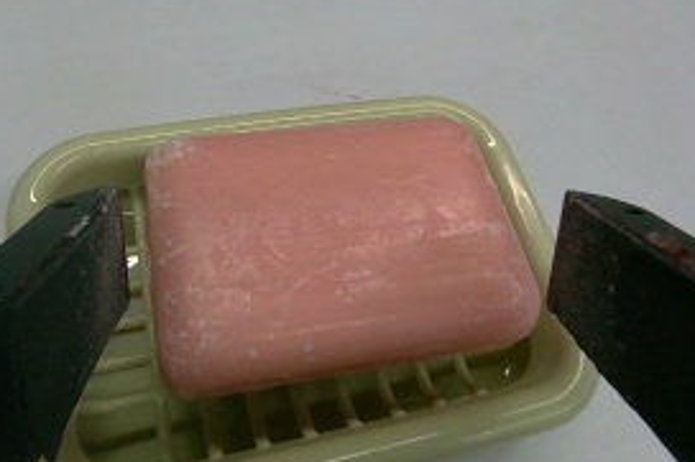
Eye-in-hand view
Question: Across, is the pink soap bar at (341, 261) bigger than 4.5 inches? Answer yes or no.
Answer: No.

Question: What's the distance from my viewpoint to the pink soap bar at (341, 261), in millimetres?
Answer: 106 millimetres.

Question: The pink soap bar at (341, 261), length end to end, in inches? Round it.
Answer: 3 inches.

